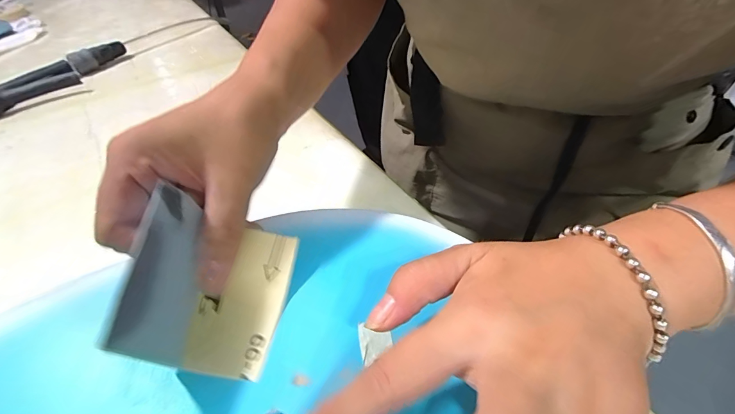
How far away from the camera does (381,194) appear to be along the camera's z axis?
0.974 feet

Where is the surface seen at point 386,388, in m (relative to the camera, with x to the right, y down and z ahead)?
(0.006, 0.062, 0.121)

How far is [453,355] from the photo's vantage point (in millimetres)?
121

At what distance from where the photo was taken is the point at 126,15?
68.1 centimetres

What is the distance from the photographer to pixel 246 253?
0.602 ft

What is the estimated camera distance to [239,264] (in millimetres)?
181

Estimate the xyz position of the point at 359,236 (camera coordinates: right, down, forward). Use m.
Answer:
(-0.005, 0.018, 0.215)

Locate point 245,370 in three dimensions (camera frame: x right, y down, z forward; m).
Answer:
(-0.053, 0.071, 0.157)

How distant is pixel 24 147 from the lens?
381 millimetres

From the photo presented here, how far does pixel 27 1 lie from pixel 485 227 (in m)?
1.003

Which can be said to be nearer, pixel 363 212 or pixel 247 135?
pixel 247 135

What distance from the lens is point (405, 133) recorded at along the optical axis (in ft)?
1.456

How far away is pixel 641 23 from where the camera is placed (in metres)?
0.145

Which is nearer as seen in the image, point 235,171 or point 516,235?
point 235,171

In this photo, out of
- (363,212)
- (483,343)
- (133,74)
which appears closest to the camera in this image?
(483,343)

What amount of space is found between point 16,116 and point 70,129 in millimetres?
92

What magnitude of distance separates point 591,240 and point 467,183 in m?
0.254

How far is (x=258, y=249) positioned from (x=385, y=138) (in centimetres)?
31.8

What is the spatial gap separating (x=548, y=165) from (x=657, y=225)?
17.4 centimetres

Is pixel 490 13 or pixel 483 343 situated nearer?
pixel 483 343

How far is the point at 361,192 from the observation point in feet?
0.985

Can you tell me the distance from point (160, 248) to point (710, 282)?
225 millimetres

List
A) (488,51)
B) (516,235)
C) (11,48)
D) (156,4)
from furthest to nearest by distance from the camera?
(156,4), (11,48), (516,235), (488,51)
